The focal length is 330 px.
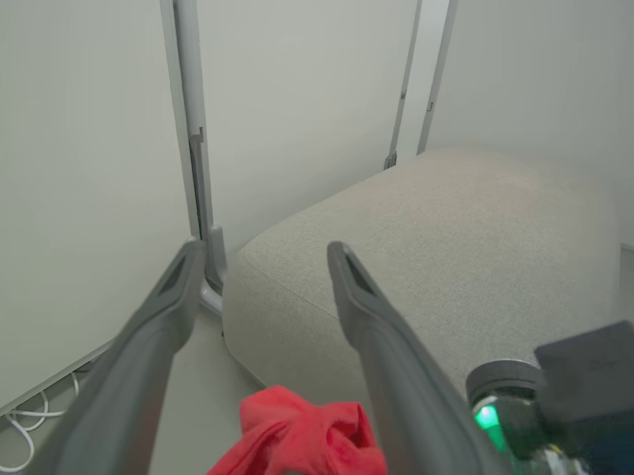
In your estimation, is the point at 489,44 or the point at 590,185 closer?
the point at 590,185

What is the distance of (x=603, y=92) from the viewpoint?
109.8 centimetres

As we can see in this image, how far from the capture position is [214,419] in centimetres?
64.5

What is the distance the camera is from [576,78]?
1.113 metres

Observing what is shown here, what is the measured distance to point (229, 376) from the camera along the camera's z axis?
0.731 metres

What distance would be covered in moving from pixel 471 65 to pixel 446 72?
3.58 inches

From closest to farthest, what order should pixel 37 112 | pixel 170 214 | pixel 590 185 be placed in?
pixel 37 112, pixel 170 214, pixel 590 185

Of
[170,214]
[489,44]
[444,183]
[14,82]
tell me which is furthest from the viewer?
[489,44]

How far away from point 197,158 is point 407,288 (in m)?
0.527

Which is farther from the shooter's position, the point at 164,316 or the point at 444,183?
the point at 444,183

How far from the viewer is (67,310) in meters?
0.577

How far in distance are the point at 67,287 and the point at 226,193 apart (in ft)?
1.356

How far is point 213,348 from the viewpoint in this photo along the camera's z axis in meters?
0.789

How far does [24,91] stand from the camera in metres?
0.409

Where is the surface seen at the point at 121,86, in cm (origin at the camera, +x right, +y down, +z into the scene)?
(-34.5, -27.0, 52.2)

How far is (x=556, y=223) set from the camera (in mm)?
676

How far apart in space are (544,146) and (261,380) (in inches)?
50.26

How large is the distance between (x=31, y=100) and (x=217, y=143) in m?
0.374

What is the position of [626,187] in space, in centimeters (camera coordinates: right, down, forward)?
(105.6, -17.2, 118.8)

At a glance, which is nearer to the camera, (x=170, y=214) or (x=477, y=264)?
(x=477, y=264)

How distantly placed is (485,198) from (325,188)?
0.581 meters

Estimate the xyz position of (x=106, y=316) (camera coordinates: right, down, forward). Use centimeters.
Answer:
(-45.8, 17.5, 65.6)

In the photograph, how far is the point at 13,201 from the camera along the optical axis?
0.446m
